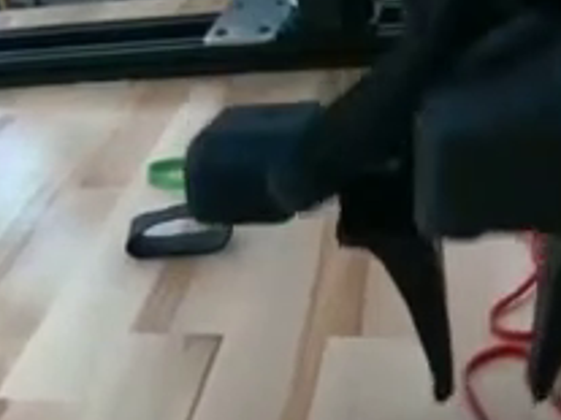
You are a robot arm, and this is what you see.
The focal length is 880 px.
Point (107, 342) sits 369 millimetres from the camera.
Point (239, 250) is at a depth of 417 millimetres.
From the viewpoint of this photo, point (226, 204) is 263 millimetres away.
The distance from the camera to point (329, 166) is 246 millimetres.
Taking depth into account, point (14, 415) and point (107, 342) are 51 millimetres apart.
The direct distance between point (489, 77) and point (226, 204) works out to 91 millimetres.
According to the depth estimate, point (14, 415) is 336 millimetres from the camera.
